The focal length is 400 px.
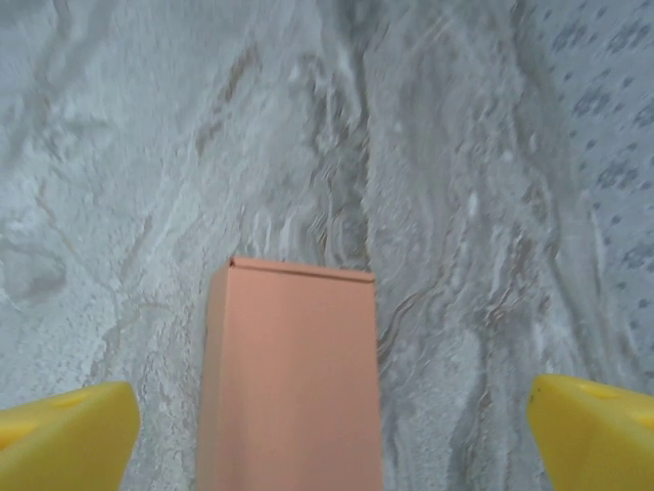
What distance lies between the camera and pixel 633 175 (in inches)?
20.71

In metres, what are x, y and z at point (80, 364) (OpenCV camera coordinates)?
(-0.136, 0.065, 0.217)

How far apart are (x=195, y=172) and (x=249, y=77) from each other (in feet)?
0.34

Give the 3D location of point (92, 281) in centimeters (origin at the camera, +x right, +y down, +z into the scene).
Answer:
(-13.8, 2.1, 23.1)

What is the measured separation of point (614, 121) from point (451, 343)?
43.2 cm

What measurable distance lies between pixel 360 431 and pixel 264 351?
0.07 m

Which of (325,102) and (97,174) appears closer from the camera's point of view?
(97,174)

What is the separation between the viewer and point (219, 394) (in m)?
0.20

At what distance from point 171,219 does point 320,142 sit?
0.15m

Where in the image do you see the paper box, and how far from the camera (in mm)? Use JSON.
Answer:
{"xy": [291, 380], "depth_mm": 215}

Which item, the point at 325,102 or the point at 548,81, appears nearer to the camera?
the point at 325,102

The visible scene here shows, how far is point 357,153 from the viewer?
36.3 cm

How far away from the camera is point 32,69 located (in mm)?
248

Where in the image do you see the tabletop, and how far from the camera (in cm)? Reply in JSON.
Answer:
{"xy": [460, 184], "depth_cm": 42.3}

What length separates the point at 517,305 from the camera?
41.3cm

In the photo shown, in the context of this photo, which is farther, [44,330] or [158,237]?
[158,237]

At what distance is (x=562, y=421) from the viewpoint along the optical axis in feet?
0.27

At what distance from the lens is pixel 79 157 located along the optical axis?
0.808 feet

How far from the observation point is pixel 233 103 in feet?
1.03
